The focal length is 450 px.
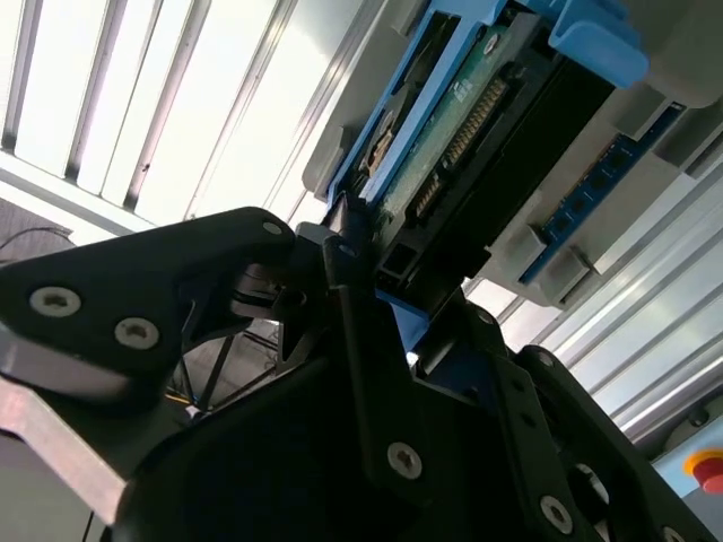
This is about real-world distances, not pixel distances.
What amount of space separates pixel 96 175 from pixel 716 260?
0.44 m

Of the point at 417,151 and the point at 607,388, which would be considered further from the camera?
the point at 607,388

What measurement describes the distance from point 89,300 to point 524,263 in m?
0.27

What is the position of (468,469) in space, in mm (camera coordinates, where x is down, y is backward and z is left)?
(35, -77, -19)

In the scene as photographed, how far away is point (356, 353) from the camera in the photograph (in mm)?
80

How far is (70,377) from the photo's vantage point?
61mm

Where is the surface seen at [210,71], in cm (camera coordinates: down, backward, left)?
(-11.6, -26.2, 8.7)

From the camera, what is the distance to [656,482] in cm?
8.9

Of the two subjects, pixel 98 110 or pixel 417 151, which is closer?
pixel 417 151

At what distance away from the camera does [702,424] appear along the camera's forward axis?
14.77 inches

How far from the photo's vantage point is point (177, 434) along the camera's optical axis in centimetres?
6.2

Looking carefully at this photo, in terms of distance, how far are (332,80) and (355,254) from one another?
181 millimetres

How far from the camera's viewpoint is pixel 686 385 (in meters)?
0.38

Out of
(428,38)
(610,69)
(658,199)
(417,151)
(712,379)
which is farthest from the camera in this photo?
(712,379)

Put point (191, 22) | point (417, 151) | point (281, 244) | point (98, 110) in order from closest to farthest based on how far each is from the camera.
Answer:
point (281, 244) < point (417, 151) < point (191, 22) < point (98, 110)

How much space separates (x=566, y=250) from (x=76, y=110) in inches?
13.06

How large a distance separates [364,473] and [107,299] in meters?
0.05

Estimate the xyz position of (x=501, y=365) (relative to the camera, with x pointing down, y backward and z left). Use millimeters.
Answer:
(21, -99, -31)

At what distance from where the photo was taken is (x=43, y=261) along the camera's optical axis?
0.07m

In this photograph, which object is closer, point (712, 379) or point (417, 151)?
point (417, 151)

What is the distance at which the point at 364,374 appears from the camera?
0.251 feet

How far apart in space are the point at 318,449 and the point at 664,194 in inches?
12.49

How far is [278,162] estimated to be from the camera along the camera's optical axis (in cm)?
29.0
